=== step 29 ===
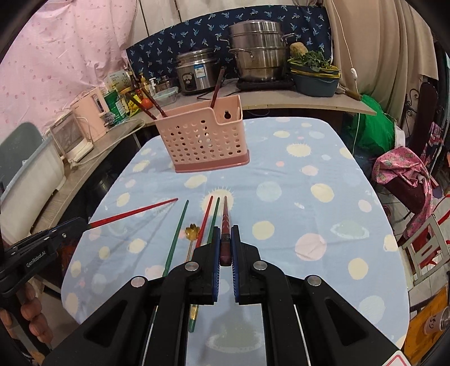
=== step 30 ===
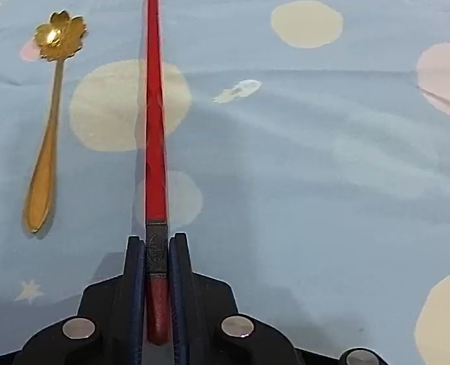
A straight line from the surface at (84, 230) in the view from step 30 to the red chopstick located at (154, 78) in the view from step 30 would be 0.07 meters long.
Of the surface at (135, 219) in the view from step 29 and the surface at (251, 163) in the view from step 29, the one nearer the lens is the surface at (135, 219) in the view from step 29.
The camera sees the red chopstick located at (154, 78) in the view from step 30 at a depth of 0.16 meters.
